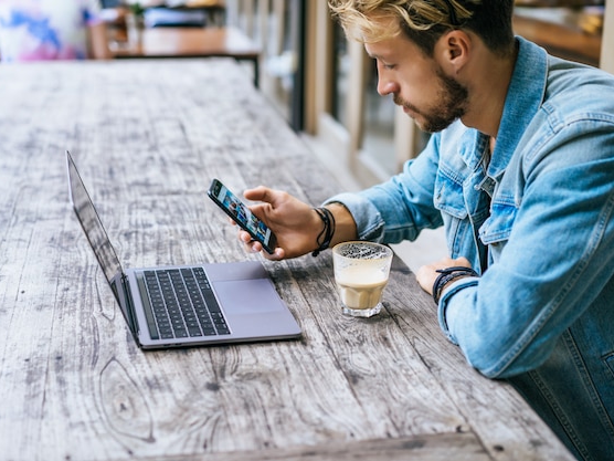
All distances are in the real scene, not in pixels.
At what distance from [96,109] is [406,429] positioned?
204 centimetres

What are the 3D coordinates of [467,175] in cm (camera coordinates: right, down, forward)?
(28, -10, 155)

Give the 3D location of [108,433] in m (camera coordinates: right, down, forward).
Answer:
(-0.23, 0.24, 1.04)

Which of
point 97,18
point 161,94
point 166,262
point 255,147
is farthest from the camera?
point 97,18

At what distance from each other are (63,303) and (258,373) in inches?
16.2

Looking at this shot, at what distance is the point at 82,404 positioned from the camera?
1.10 m

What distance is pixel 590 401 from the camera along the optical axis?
4.50 feet

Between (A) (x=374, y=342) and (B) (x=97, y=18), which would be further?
(B) (x=97, y=18)

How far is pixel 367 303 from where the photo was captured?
1.38 metres

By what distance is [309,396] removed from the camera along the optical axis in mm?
1129

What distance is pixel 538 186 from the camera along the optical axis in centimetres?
120

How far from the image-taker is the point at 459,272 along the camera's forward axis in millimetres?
1405

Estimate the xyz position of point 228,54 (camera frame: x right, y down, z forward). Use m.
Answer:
(-0.39, -0.87, 4.36)

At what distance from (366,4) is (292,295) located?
1.59 ft

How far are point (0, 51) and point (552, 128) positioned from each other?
3152 millimetres

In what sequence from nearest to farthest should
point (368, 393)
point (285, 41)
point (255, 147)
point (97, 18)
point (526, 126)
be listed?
point (368, 393), point (526, 126), point (255, 147), point (97, 18), point (285, 41)

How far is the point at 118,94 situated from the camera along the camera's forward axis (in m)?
3.06

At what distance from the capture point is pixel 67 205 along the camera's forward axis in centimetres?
195

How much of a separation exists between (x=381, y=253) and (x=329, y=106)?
4.16 m

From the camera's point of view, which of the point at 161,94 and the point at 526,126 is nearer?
the point at 526,126

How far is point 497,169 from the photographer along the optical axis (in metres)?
1.40

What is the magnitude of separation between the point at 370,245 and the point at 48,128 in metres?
1.47

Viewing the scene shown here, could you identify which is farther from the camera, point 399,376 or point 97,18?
point 97,18
